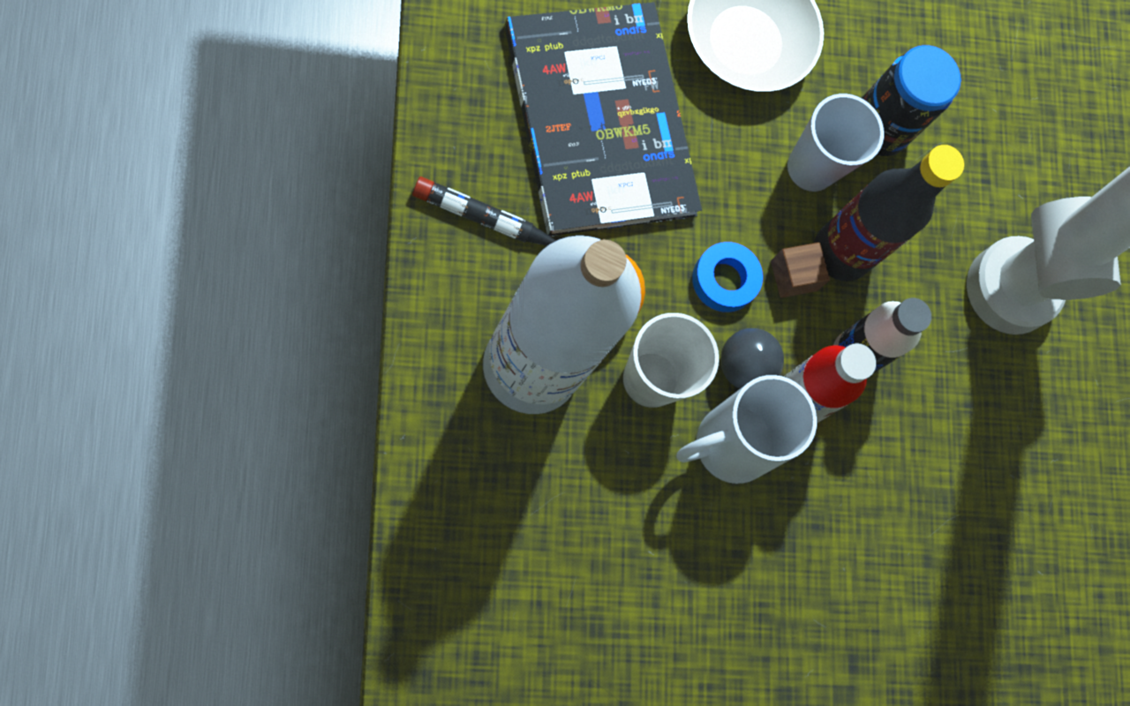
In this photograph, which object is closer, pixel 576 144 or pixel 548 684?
pixel 548 684

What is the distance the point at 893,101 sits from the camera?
1.40 meters

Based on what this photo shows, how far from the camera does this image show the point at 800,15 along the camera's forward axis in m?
1.50

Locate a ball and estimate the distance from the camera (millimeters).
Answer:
[750,356], 1362 millimeters

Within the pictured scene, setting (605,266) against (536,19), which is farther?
(536,19)

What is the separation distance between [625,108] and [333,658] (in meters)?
0.87

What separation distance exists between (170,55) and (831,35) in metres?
0.99

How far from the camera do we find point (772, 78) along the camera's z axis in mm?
1483

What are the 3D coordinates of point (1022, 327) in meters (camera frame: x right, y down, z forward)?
(0.429, -0.024, 1.450)

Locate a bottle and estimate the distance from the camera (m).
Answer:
(886, 214), 1.315 m

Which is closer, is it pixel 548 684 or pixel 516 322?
pixel 516 322

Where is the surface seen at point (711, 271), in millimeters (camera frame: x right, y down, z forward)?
(133, -75, 1414)

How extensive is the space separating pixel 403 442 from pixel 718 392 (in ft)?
0.95

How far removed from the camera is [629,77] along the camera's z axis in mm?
1449

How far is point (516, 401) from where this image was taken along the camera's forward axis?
1.34m

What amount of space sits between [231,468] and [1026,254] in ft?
3.44

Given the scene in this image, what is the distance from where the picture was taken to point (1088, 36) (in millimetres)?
1576

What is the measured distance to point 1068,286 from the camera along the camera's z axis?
134.7 centimetres

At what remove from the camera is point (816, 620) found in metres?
1.37
